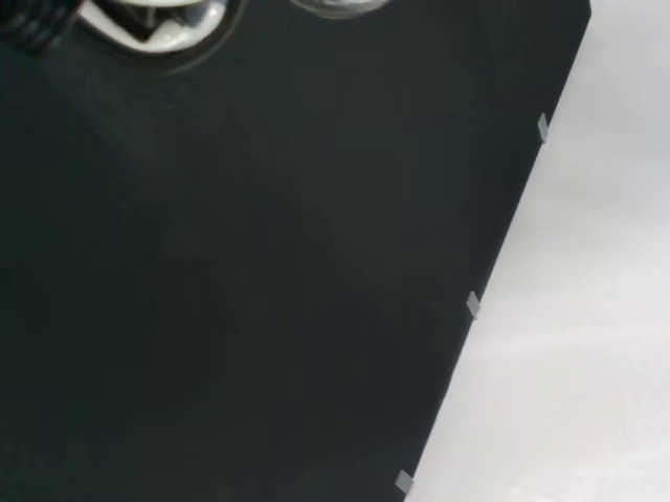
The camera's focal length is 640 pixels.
* **farther from viewpoint the point at (605, 126) vs the point at (419, 301):** the point at (605, 126)
* **farther from viewpoint the point at (442, 334) vs the point at (252, 344):** the point at (442, 334)
* **farther from viewpoint the point at (157, 293) vs the point at (440, 485):** the point at (440, 485)
* **distance from the point at (252, 344) to the point at (384, 472):** 29 cm
* **the point at (384, 472) camera depth:** 69 cm
* **3D distance between the point at (440, 485) and the point at (605, 126):** 52 cm
* **the point at (419, 301) distance from the point at (442, 334):** 8 cm
